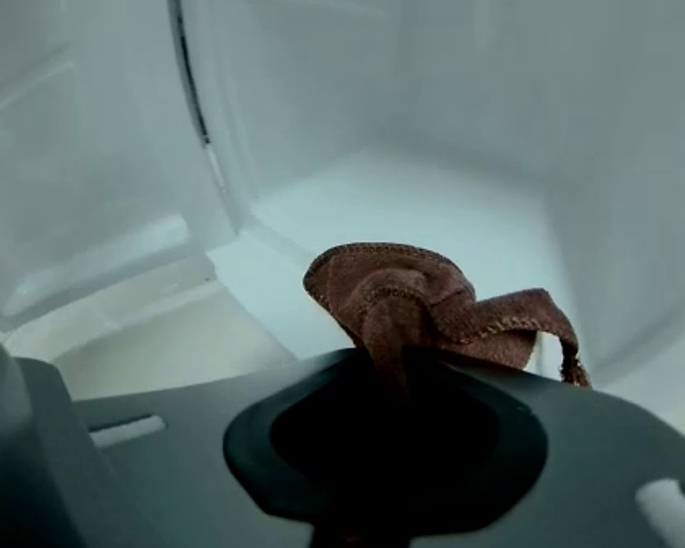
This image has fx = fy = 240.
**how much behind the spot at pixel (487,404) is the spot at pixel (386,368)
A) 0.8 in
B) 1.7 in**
B)

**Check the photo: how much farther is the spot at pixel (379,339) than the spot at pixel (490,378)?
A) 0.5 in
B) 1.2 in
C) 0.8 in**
B)

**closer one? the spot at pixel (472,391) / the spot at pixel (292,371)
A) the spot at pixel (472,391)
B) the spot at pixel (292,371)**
A)

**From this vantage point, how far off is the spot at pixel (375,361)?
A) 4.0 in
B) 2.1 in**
A)

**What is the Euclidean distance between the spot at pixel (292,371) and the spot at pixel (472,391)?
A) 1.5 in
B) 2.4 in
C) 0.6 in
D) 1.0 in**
B)

